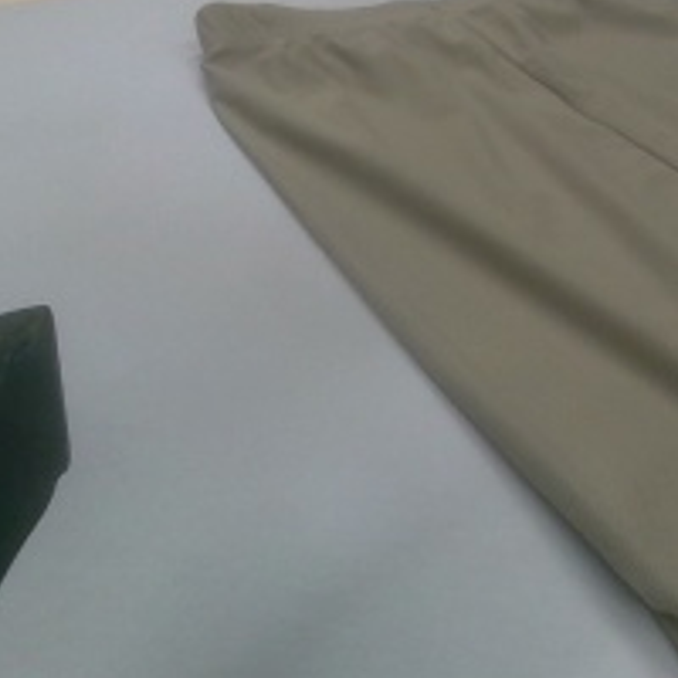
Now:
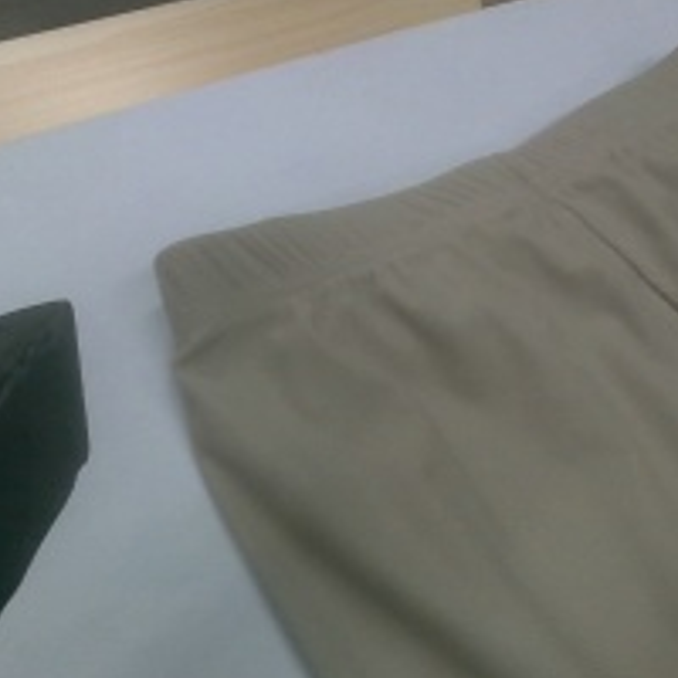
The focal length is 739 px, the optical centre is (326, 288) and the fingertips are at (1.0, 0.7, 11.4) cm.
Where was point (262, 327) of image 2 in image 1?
[256, 50]
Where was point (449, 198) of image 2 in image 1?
[381, 10]
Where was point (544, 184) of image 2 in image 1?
[446, 9]
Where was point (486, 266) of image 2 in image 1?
[397, 38]
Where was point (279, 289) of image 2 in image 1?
[267, 34]
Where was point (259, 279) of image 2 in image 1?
[256, 28]
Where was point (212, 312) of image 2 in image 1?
[227, 37]
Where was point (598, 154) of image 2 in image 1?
out of view
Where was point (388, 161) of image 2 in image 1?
[349, 0]
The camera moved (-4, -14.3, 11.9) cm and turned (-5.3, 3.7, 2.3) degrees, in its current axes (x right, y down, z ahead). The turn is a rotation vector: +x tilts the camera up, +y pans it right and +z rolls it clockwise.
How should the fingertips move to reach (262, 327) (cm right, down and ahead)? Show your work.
Match in image 1: (256, 50)
Lens distortion: small
Without the rotation = (256, 50) rotated by (5.3, -3.7, -2.3) degrees = (193, -26)
Disparity in y = -26 - 327 = -353 px
Pixels from centre = -26 - 288 = -314 px
Depth = (focal length * move down - pixels from centre * move ahead) / disparity = (739 * (-14.3) - (-314) * 11.9) / (-353) = (-10567.7 - (-3736.6)) / (-353) = -6831.1 / (-353) = 19.4 cm
Right of the camera = (x - centre x) * depth / focal length = (262 - 326) * 19.4 / 739 = -1.7 cm
Down from the camera = (y - centre y) * depth / focal length = (327 - 288) * 19.4 / 739 = 1.0 cm
From the fingertips = (right, down, depth) - fingertips = (-1.7, 1.0, 19.4) - (1.0, 0.7, 11.4) = (-2.7, 0.3, 8.0) cm
Between the fingers? no
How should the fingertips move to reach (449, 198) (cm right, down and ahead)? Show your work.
Match in image 1: (381, 10)
Lens distortion: small
Without the rotation = (381, 10) rotated by (5.3, -3.7, -2.3) degrees = (321, -71)
Disparity in y = -71 - 198 = -269 px
Pixels from centre = -71 - 288 = -359 px
Depth = (focal length * move down - pixels from centre * move ahead) / disparity = (739 * (-14.3) - (-359) * 11.9) / (-269) = (-10567.7 - (-4272.1)) / (-269) = -6295.6 / (-269) = 23.4 cm
Right of the camera = (x - centre x) * depth / focal length = (449 - 326) * 23.4 / 739 = 3.9 cm
Down from the camera = (y - centre y) * depth / focal length = (198 - 288) * 23.4 / 739 = -2.8 cm
From the fingertips = (right, down, depth) - fingertips = (3.9, -2.8, 23.4) - (1.0, 0.7, 11.4) = (2.9, -3.5, 12.0) cm
Between the fingers? no
